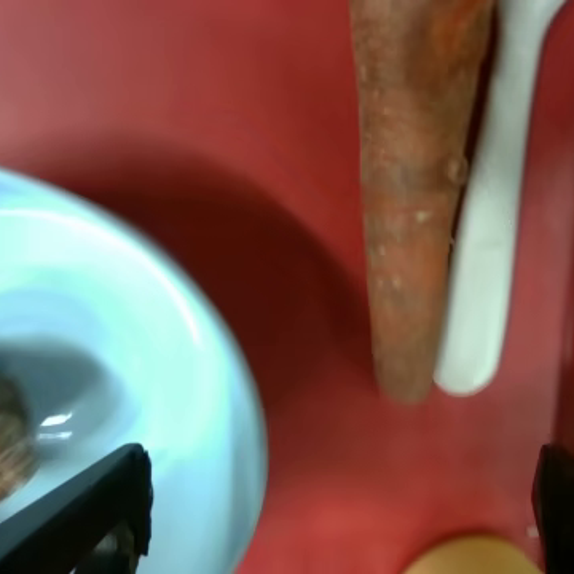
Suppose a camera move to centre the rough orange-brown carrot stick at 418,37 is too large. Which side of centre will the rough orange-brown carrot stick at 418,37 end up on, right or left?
Left

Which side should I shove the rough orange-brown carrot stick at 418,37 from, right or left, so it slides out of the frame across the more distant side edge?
Right

